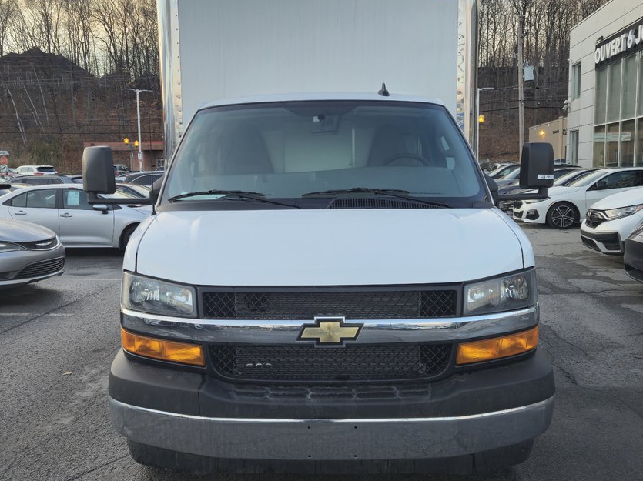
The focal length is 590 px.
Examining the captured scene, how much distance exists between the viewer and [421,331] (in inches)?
98.1

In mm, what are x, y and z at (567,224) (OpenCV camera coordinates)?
(6202, -413, 15103)

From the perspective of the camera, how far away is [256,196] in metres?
3.38

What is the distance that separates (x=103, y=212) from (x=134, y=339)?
30.0 ft

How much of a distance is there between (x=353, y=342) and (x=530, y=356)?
2.76 ft

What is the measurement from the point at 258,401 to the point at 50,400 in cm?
252

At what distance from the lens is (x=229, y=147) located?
147 inches

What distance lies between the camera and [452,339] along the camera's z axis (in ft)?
8.24

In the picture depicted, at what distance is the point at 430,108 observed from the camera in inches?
158

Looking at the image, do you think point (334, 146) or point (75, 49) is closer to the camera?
point (334, 146)

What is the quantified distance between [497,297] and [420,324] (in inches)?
15.0

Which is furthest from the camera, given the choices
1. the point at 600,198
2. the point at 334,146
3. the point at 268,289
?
the point at 600,198

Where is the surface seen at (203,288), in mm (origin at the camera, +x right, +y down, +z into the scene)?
(-503, 206, 2505)

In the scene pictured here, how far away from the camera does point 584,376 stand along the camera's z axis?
4755 millimetres

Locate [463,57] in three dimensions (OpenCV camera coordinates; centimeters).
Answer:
(120, -155, 501)

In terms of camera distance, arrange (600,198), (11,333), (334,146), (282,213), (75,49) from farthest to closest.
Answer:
(75,49), (600,198), (11,333), (334,146), (282,213)

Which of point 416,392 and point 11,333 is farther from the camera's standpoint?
point 11,333

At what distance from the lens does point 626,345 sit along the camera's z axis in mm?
5572

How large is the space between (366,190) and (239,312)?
1.25m

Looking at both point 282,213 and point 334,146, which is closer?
point 282,213

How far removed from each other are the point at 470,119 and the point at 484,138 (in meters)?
67.1

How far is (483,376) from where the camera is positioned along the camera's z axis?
2.55 metres

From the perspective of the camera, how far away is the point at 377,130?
3.78m
